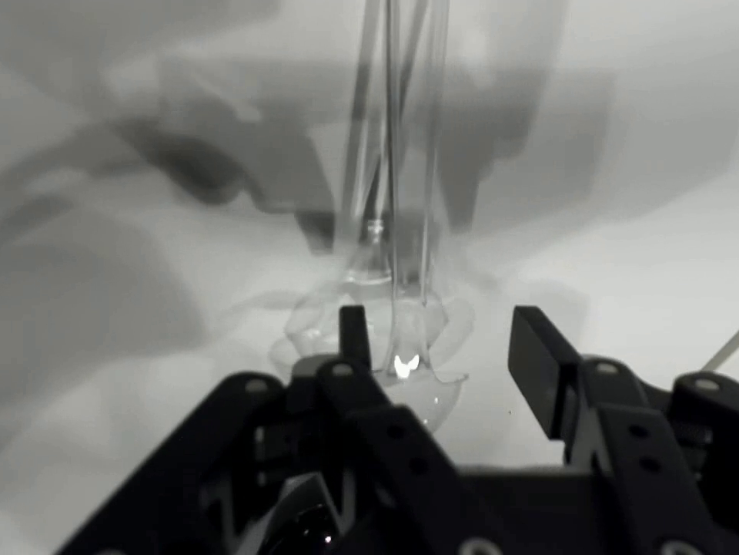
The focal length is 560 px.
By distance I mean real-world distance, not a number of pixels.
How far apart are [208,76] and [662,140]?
0.547 ft

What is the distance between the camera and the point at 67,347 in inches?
7.50

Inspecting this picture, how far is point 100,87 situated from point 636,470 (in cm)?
15.8

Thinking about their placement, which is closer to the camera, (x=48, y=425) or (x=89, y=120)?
(x=89, y=120)

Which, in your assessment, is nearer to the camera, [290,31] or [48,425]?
[290,31]

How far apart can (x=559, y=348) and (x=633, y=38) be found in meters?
0.120

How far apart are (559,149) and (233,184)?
11.7 centimetres

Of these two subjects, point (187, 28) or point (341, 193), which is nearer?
point (187, 28)

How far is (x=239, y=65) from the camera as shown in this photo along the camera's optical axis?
0.542 feet

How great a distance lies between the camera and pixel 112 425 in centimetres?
21.1

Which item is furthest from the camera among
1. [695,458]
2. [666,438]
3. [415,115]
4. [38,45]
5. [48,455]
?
[48,455]

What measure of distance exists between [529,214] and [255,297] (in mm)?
107

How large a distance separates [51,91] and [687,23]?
0.671 ft

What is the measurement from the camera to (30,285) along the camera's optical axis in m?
0.177

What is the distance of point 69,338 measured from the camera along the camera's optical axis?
0.189 m

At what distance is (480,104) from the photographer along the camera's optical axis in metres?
0.192

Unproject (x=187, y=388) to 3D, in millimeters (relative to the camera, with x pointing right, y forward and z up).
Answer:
(-70, 212, -42)

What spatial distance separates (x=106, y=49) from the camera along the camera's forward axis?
5.97 inches

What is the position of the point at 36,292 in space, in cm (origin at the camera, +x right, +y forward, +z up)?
(-10.9, 17.8, -0.5)

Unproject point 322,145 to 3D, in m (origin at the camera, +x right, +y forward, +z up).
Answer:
(-0.015, 0.182, 0.043)

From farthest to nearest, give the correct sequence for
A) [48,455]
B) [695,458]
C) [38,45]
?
[48,455], [38,45], [695,458]

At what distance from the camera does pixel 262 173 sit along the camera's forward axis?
0.591ft

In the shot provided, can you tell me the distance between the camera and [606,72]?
19.9cm
